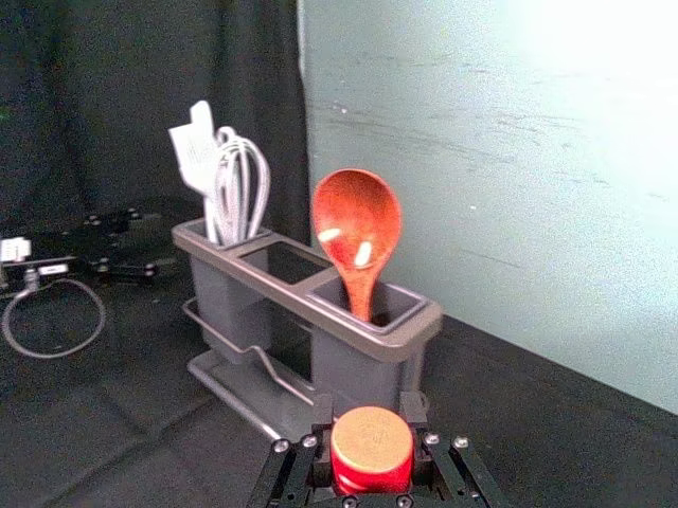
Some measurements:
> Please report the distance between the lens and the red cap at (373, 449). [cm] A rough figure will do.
That's 13 cm.
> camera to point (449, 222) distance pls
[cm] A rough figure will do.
It's about 83 cm away.
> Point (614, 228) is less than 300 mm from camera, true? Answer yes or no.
No.
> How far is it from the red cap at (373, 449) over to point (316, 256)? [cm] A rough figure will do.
Straight line: 21 cm.
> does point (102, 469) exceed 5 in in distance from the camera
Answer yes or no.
Yes.
